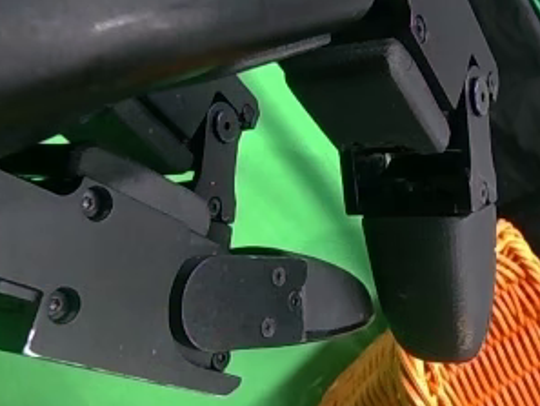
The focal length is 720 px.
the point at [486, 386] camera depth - 40.6 cm.
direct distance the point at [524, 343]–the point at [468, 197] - 30.4 cm.
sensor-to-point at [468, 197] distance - 13.3 cm.
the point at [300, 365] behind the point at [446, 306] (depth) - 19.2 cm.
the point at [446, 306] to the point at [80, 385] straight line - 14.7 cm.
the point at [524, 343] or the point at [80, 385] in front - The point at [80, 385].
